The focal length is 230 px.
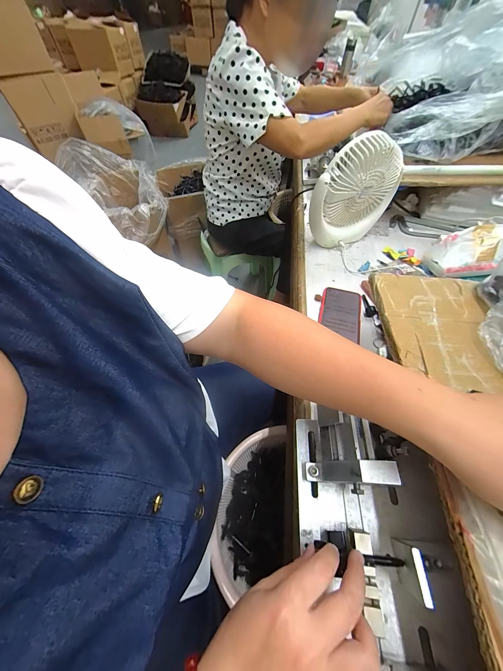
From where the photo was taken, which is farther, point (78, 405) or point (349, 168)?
point (349, 168)

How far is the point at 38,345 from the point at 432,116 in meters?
0.858

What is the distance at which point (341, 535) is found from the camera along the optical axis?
0.250 meters

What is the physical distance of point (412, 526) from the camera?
0.257 metres

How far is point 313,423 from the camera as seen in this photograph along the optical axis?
33.5 cm

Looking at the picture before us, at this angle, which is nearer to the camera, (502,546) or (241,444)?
(502,546)

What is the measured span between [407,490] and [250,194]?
3.000 ft

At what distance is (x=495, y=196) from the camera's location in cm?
56.8

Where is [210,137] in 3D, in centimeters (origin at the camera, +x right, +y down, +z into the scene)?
(-12.8, -61.4, 72.3)

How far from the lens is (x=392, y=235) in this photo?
623mm

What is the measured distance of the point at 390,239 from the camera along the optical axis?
0.615 m

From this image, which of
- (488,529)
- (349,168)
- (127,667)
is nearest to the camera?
(127,667)

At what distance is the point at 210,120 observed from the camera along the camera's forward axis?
0.686 metres

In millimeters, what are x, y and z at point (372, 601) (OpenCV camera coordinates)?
(111, 243, 213)

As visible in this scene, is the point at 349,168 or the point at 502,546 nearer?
the point at 502,546

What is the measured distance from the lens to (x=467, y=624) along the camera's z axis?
212 mm

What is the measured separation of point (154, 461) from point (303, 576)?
6.10 inches

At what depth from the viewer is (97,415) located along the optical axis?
177mm

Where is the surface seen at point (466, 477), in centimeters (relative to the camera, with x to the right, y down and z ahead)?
(15.2, 10.0, 16.4)

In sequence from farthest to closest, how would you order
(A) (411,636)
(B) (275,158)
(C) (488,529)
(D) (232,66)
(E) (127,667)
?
(B) (275,158) → (D) (232,66) → (A) (411,636) → (C) (488,529) → (E) (127,667)

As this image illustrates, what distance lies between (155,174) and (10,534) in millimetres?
1716

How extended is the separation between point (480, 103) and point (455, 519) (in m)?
0.804

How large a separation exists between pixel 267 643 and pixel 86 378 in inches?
9.16
